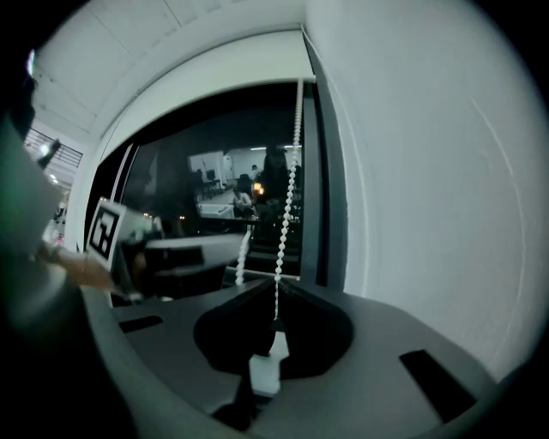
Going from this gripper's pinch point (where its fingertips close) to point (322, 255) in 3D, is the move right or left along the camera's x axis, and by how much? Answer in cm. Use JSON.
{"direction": "right", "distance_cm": 8.5}

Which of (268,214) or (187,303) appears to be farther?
(268,214)

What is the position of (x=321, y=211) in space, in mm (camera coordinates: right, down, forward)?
(78, -10, 216)

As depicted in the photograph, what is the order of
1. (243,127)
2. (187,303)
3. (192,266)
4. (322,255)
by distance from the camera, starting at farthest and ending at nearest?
1. (243,127)
2. (322,255)
3. (192,266)
4. (187,303)

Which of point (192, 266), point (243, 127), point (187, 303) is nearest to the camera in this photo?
point (187, 303)

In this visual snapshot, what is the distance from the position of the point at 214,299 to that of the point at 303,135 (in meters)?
0.314

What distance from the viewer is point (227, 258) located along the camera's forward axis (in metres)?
0.123

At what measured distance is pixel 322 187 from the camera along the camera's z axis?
22.4 centimetres

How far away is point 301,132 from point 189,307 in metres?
0.333

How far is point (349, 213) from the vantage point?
7.49 inches

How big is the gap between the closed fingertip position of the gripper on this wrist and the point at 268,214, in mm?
130

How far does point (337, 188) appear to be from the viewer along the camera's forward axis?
20.3cm

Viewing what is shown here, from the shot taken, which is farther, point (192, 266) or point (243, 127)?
point (243, 127)

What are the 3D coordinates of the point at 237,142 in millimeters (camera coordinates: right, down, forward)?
(-91, -175, 273)

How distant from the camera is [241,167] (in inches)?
9.98

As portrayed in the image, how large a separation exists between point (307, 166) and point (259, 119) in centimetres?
18.6

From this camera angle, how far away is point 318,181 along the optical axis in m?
0.227

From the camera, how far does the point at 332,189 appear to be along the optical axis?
20.5 centimetres

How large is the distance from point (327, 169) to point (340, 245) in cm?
13.4

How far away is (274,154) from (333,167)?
0.393 feet

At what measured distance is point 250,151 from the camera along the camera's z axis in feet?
0.854

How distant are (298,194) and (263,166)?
8.8 centimetres

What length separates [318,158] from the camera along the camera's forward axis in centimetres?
23.7

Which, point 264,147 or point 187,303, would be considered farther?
point 264,147

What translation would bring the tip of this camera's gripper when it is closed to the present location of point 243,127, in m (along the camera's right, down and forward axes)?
(-0.075, -0.279, 0.175)

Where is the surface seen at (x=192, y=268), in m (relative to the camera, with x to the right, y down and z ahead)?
(-0.078, 0.049, 0.105)

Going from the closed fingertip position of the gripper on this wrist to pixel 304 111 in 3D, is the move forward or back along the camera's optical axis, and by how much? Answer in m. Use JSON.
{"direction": "forward", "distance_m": 0.156}
